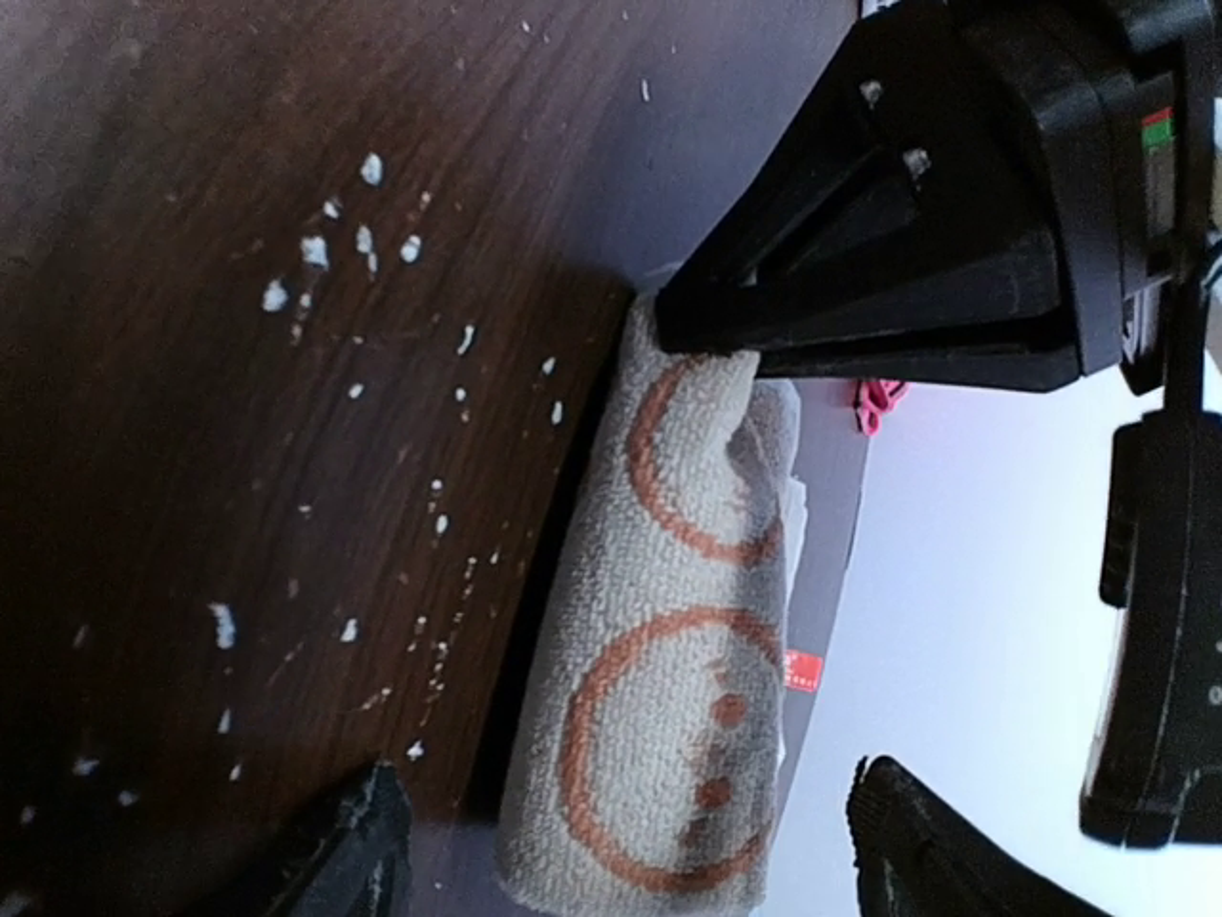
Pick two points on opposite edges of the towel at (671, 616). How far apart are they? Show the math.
Actual size ≈ 4.2 cm
Edge pixels: (551, 599), (781, 632)
Size in the image = √((781 - 551)² + (632 - 599)²) = 232 px
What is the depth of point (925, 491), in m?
0.604
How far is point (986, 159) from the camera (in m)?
0.076
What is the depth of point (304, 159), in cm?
6.8
